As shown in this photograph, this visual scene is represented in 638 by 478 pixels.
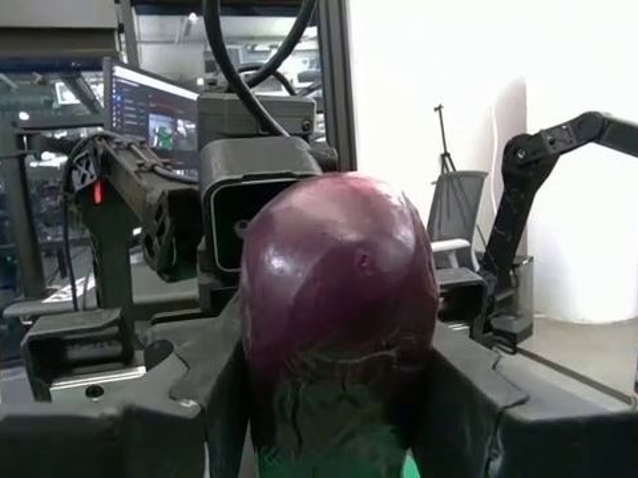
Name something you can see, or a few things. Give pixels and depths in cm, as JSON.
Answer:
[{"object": "eggplant", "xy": [339, 306], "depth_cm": 7.4}]

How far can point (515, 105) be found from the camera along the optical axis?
3.133 meters

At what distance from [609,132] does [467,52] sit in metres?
2.944

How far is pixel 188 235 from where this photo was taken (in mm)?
283

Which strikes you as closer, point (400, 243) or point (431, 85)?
point (400, 243)

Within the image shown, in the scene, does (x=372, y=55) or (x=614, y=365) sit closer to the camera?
(x=614, y=365)

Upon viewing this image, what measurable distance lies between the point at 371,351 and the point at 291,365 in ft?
0.048

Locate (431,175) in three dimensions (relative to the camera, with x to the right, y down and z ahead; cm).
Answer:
(87.4, -49.5, 345.7)

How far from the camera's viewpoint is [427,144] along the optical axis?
3438 millimetres

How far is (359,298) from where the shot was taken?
0.243 feet

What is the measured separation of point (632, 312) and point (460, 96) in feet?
6.098

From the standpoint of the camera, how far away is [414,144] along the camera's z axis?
11.274 feet

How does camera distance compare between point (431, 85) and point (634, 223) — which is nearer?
point (634, 223)

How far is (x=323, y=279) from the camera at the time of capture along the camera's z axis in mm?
74

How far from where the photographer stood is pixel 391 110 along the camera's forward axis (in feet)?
11.108

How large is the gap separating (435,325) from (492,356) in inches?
0.75

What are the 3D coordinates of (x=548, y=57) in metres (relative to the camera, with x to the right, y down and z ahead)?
(1.492, -1.186, 2.920)

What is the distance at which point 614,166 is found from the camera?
2.747 m
